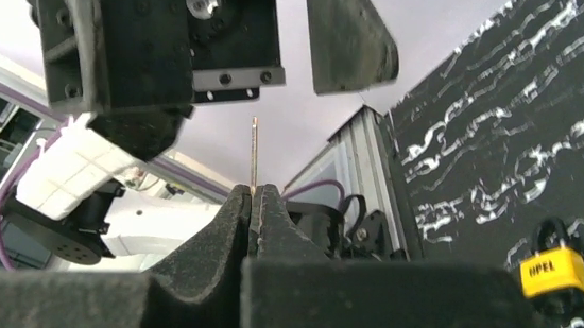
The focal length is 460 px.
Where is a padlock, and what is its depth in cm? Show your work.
Position in the image: (560, 293)
Edges: (533, 239), (573, 312)
Apparent size = sqrt((573 - 533)^2 + (312 - 239)^2) = 83 px
Real size: about 6.7 cm
Depth = focal length * real size / apparent size = 460 * 6.7 / 83 = 37.1 cm
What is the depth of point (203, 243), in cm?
9.3
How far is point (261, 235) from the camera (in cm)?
9.6
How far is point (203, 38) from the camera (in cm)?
22.3
